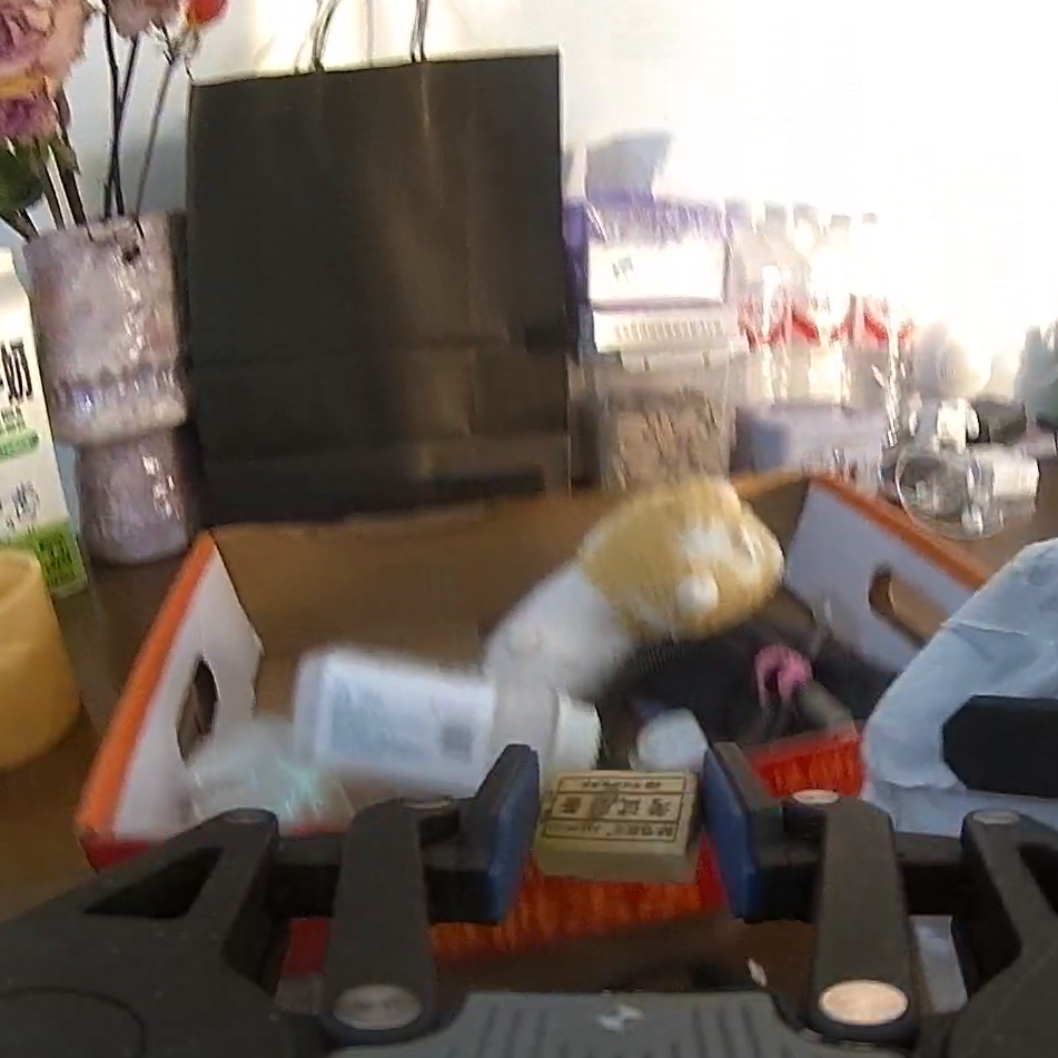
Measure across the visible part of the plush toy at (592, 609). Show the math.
Actual size ~ 12.5 cm
Edges: (484, 667), (760, 520)
Size in pixels = sqrt((760 - 484)**2 + (667 - 520)**2) = 313 px
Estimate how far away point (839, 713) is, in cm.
27.3
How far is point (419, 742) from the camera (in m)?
0.25
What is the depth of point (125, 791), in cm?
20.5
